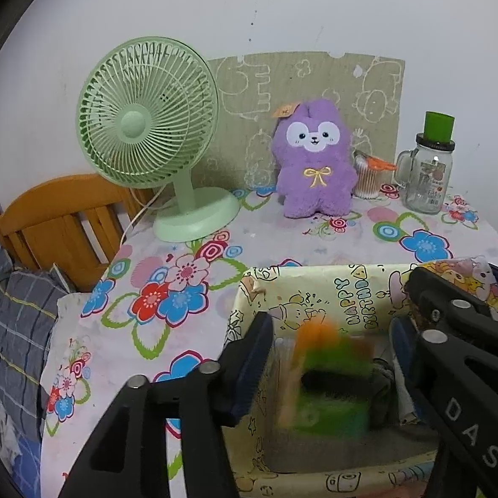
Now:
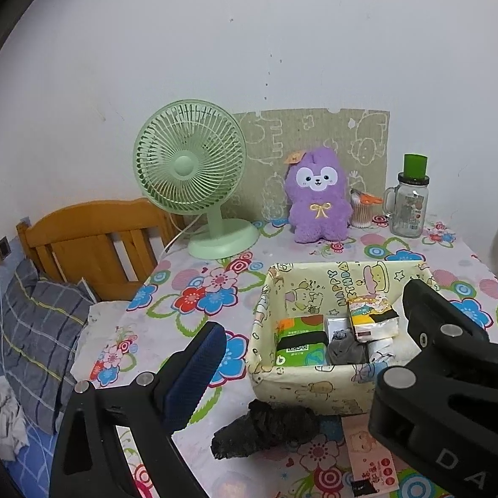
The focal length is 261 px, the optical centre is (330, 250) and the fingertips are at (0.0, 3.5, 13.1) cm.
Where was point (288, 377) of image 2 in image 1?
[280, 497]
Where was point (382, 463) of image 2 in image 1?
out of view
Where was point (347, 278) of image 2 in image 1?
[364, 289]
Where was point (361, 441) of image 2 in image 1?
out of view
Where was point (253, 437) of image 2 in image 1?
out of view
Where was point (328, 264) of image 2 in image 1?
[335, 269]
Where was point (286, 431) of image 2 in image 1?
out of view
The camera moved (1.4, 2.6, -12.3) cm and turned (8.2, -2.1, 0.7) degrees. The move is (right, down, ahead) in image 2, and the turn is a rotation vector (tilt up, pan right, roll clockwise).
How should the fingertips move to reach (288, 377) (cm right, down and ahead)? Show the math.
In image 1: (280, 497)
Lens distortion: too large to triangulate
Depth ≈ 18.5 cm
Right of the camera ≈ -3.3 cm
Down from the camera ≈ 10.0 cm
From the fingertips = (right, down, depth) − fingertips = (-3.3, 10.0, 18.5) − (0.0, 3.5, 13.1) = (-3.3, 6.5, 5.4) cm
Between the fingers? no
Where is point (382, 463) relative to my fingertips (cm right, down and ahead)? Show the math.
In image 1: out of view, so can't triangulate
Depth ≈ 18.3 cm
Right of the camera ≈ 5.0 cm
Down from the camera ≈ 20.2 cm
From the fingertips = (right, down, depth) − fingertips = (5.0, 20.2, 18.3) − (0.0, 3.5, 13.1) = (5.0, 16.7, 5.2) cm
Between the fingers? no
